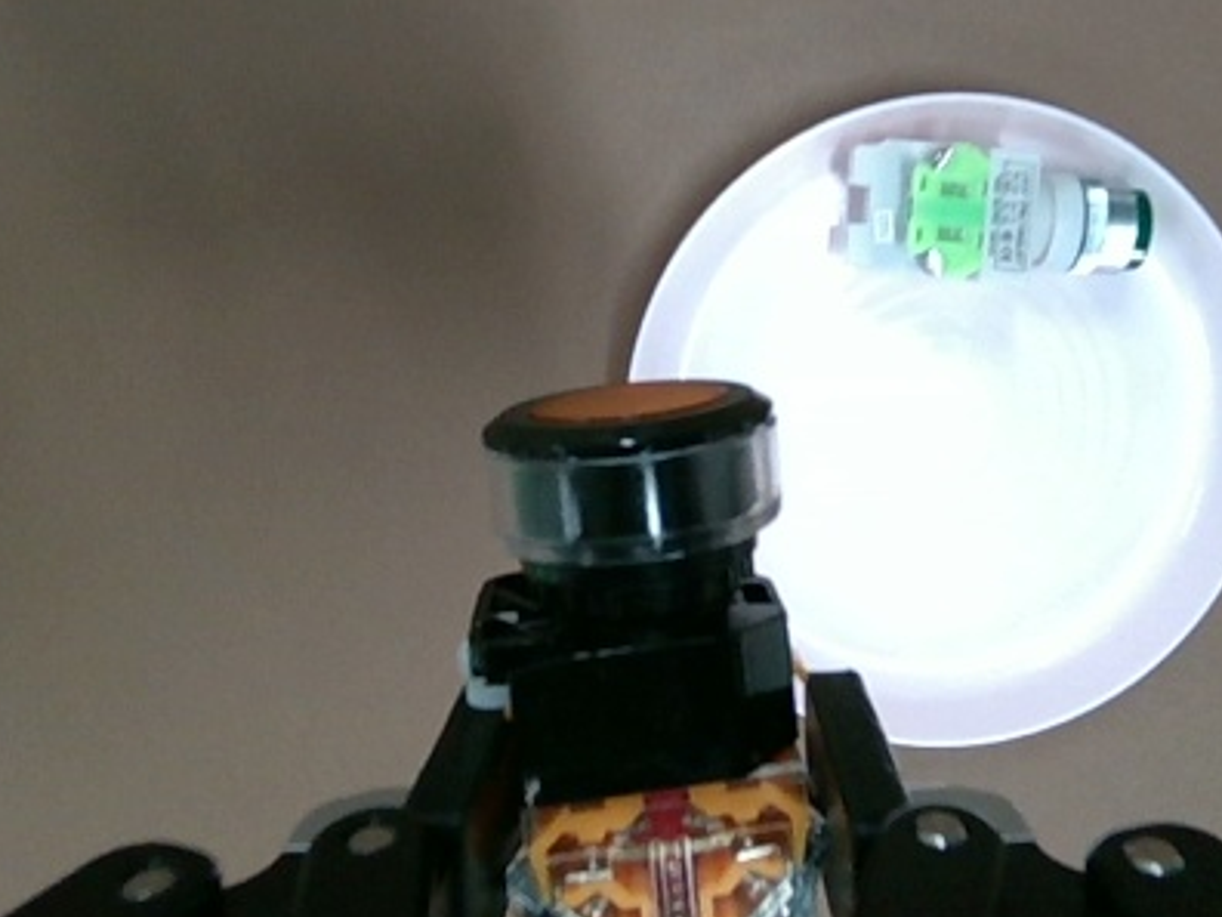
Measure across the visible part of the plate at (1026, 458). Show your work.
Real size ≈ 18.4 cm
Edge pixels: (821, 125), (1146, 672)
Apparent size = √((1146 − 821)² + (672 − 125)²) = 636 px
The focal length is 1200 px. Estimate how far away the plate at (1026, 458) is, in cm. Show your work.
Distance = focal length × real size ÷ apparent size = 1200 × 18.4 ÷ 636 = 34.7 cm
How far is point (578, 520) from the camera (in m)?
0.130
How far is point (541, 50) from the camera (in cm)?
33.2
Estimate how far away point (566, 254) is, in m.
0.337
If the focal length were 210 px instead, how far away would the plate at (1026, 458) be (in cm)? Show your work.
Distance = focal length × real size ÷ apparent size = 210 × 18.4 ÷ 636 = 6.1 cm
